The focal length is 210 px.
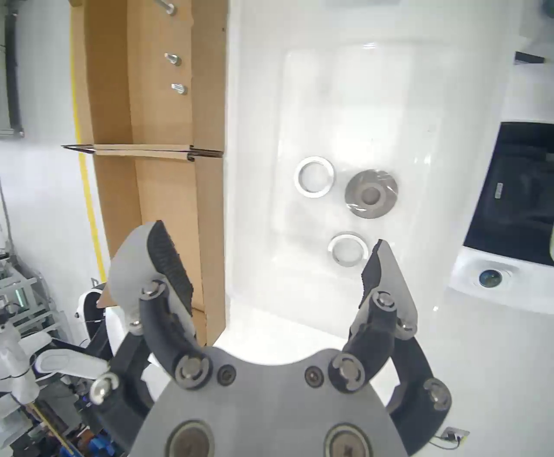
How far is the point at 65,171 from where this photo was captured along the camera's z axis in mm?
1706

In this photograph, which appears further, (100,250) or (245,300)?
(100,250)

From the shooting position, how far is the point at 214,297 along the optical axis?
33.9 centimetres

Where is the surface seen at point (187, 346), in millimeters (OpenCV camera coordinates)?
(-27, 38, 66)

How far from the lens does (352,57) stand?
0.210 metres

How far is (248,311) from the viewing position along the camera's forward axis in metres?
0.363

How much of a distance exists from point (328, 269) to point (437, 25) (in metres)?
0.286

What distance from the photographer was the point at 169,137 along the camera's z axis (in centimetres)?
33.4

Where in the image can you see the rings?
[314, 177]

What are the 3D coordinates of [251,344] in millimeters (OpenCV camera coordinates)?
(-34, 212, 383)

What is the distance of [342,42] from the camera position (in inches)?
8.24

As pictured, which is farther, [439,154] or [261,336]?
[261,336]

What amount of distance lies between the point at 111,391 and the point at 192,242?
0.325m

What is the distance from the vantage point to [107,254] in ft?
5.892

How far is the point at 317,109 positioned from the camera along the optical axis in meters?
0.237

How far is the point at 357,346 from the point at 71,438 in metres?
4.952

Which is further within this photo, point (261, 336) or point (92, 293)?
point (92, 293)

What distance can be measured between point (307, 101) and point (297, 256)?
197 millimetres
